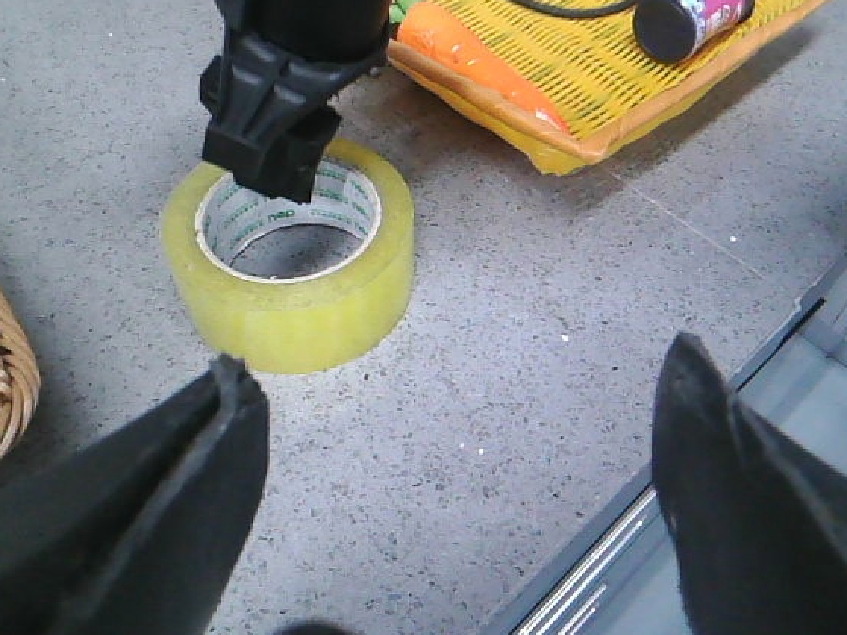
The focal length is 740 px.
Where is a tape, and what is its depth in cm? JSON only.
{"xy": [318, 320], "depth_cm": 31.4}
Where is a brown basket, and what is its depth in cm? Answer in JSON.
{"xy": [15, 381], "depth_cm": 25.6}
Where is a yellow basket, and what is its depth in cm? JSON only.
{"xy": [608, 90], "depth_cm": 47.5}
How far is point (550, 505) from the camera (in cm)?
30.3
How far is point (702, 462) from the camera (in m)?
0.10
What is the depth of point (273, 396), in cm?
33.1
